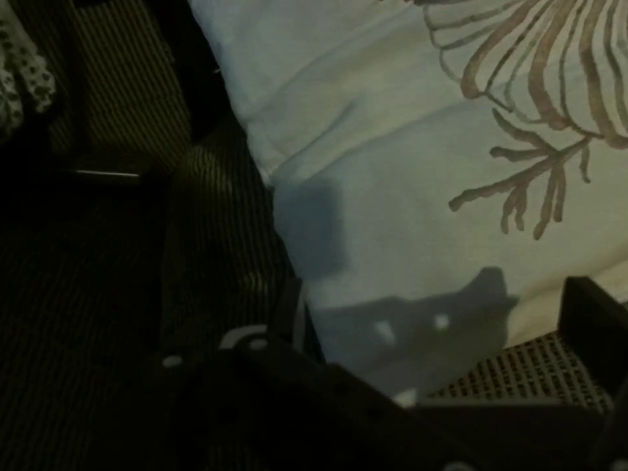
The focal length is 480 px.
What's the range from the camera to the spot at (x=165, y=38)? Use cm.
38.3 centimeters
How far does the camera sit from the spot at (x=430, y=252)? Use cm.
20.9 centimeters
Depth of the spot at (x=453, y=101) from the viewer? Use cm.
20.7 centimeters
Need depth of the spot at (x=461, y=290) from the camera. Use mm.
209 millimeters
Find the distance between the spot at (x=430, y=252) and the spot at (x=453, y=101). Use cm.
6.7 centimeters
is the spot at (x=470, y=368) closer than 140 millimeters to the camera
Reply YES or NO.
NO
